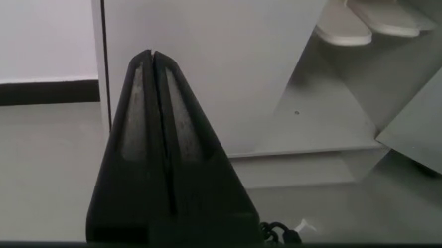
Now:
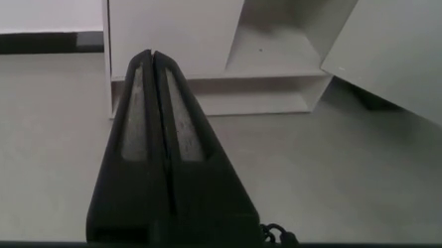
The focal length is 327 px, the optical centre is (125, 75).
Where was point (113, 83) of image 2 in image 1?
hidden
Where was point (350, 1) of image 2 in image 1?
[424, 64]
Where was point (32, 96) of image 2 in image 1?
[16, 166]
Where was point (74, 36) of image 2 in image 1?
[70, 85]
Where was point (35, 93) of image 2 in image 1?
[20, 162]
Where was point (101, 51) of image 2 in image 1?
[100, 101]
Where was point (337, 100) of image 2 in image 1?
[386, 164]
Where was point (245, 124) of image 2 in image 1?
[278, 202]
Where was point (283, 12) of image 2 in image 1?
[318, 56]
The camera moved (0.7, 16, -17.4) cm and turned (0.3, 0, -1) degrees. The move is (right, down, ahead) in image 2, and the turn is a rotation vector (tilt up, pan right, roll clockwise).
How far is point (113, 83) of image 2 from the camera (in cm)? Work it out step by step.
Match in image 1: hidden, so can't triangulate
Estimated depth ~ 81.4 cm
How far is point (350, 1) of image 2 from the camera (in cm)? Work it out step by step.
Match in image 1: (424, 64)
Lens distortion: small
Without the rotation = (424, 64) rotated by (-0.3, 0, 1) degrees = (424, 71)
Parallax in x = 424 - 350 = 74 px
Pixels from centre = 424 - 125 = 299 px
Depth = (focal length * move right - pixels from centre * move ahead) / parallax = (327 * 0.7 - 299 * (-17.4)) / 74 = (228.9 - (-5202.6)) / 74 = 5431.5 / 74 = 73.4 cm
